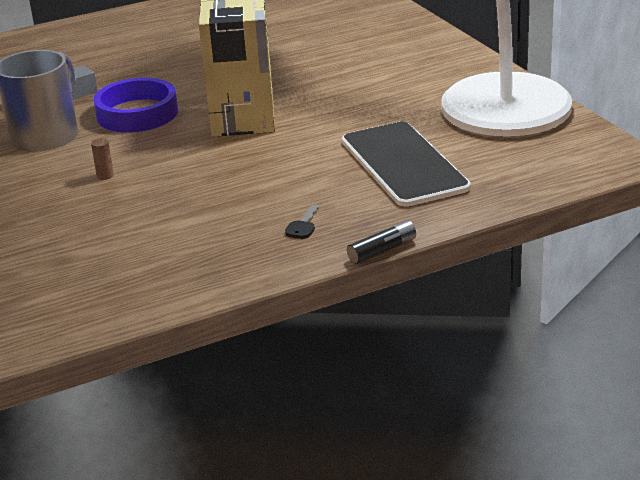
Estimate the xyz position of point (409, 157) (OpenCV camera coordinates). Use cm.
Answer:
(9.0, -8.3, 123.8)

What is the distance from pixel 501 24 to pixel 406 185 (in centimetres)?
21.8

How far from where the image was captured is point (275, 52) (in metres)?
1.51

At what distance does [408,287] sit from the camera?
7.606 ft

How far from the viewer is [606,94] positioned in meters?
2.24

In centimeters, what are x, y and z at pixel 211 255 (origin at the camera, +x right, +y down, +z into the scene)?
(-9.8, 1.4, 111.7)

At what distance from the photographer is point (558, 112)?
128.5 centimetres

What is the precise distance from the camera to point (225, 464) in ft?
6.71

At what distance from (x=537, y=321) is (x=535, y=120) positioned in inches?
44.04

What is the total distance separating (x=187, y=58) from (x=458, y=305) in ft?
3.22

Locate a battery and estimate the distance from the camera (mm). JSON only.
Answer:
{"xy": [381, 242], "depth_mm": 1091}

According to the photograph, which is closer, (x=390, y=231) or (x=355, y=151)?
(x=390, y=231)

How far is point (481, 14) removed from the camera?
2.00 m

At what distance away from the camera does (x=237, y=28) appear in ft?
4.13

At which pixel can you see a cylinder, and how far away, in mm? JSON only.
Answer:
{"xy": [102, 159], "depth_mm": 1241}

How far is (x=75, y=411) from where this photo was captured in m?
2.19

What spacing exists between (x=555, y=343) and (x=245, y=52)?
119.0 centimetres

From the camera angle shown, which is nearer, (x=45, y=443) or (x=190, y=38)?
(x=190, y=38)

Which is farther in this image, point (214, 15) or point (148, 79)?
point (148, 79)
